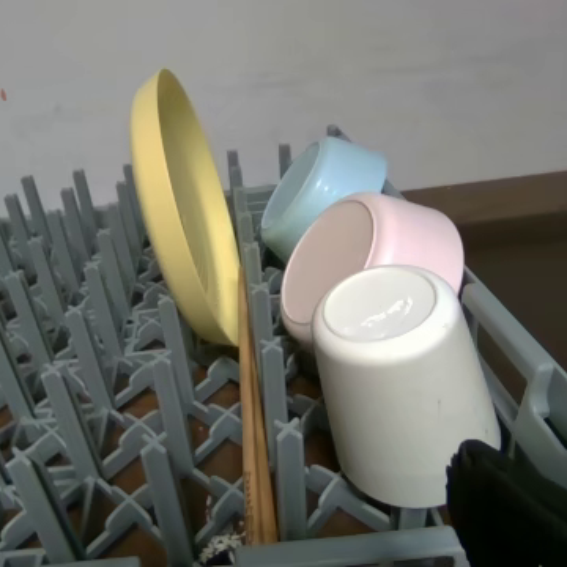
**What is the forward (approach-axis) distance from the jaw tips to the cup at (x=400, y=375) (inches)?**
The cup at (x=400, y=375): 3.2 in.

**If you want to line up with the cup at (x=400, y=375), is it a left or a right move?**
Going by the photo, right.

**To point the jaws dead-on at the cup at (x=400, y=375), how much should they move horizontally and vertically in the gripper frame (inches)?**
Move the gripper 2.6 in to the right and 1.5 in down.

